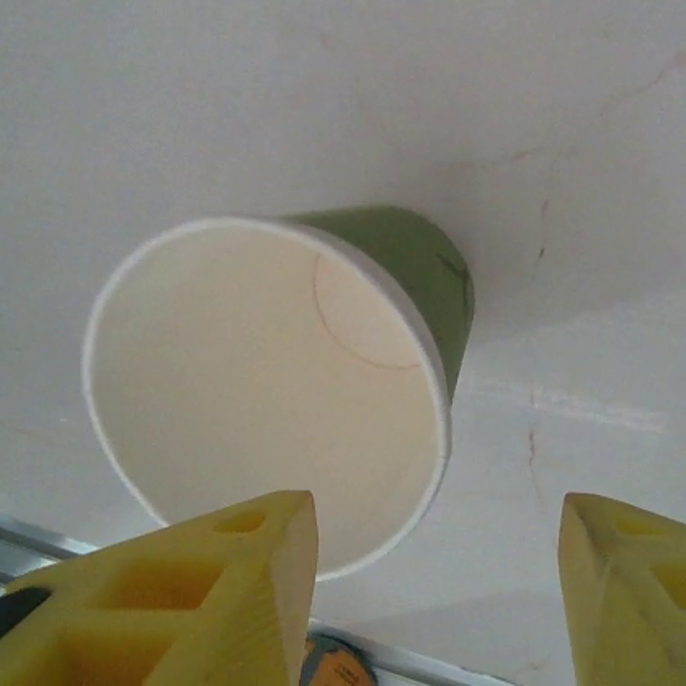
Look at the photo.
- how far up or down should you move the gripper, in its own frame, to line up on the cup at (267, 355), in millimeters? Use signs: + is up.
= -37
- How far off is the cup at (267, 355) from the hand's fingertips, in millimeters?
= 124
